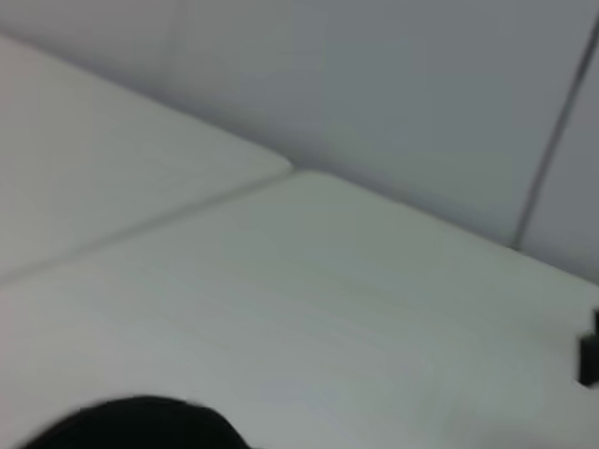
Query: Tell me if the point at (423, 125) is beyond 200 cm from the camera.
Result: No.
Query: Tell me whether the point at (501, 45) is closer to the camera than the point at (576, 411).
Result: No.
Query: Which object lies further away from the lens, the point at (563, 413) or the point at (250, 39)?
Result: The point at (250, 39).
Query: Taking depth into account, what's the distance between the point at (423, 125) and the point at (501, 45)?
Result: 9.8 cm.
Query: How much distance lies between the point at (420, 77) and the point at (563, 413), point to point?
Result: 38.3 cm.
Query: The point at (420, 77) is how far from the camera?
Result: 90.8 cm.
